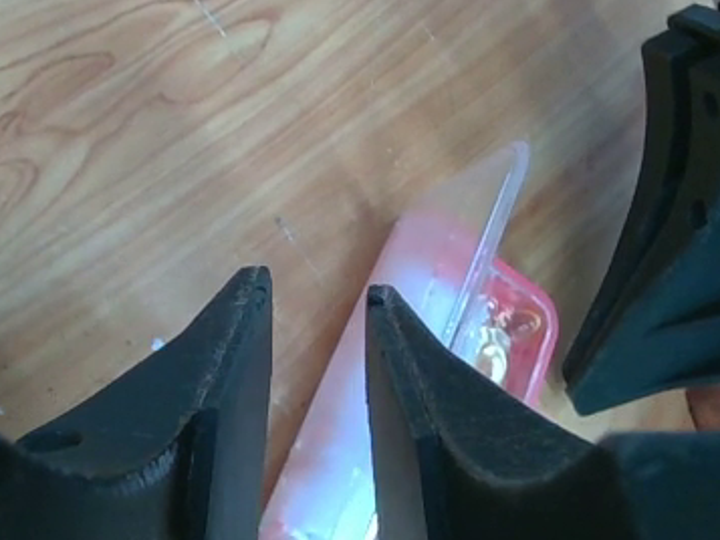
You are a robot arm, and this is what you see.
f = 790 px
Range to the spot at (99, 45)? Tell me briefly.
20.7 cm or so.
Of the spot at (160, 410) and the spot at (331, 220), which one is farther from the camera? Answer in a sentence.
I'd go with the spot at (331, 220).
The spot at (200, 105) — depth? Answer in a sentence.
It's 22.1 cm away.
